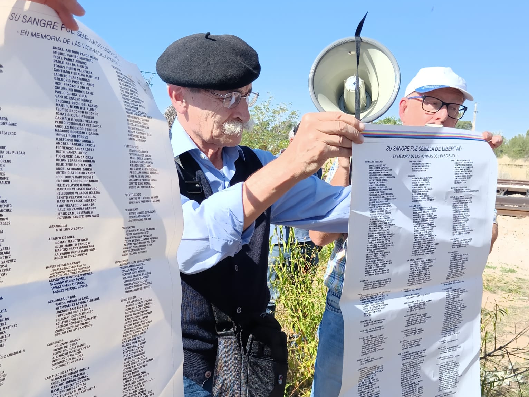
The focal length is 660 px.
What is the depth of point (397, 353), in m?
1.466
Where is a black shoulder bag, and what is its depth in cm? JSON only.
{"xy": [244, 341], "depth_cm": 144.2}
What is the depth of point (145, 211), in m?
1.115
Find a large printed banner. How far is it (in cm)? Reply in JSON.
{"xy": [412, 294], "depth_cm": 146.9}
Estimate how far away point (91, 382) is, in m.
1.055
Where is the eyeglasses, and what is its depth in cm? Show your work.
Pixel: (439, 104)
Opposite edges: (409, 97), (464, 113)
Apparent size = sqrt((464 - 409)^2 + (113 - 97)^2) = 57 px
True size: about 15.6 cm
Distance = focal length * true size / apparent size = 660 * 15.6 / 57 = 180.6 cm
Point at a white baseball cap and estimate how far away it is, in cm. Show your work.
Pixel: (437, 82)
Opposite edges: (411, 79), (466, 84)
Apparent size = sqrt((466 - 411)^2 + (84 - 79)^2) = 55 px
True size: about 14.8 cm
Distance = focal length * true size / apparent size = 660 * 14.8 / 55 = 177.6 cm
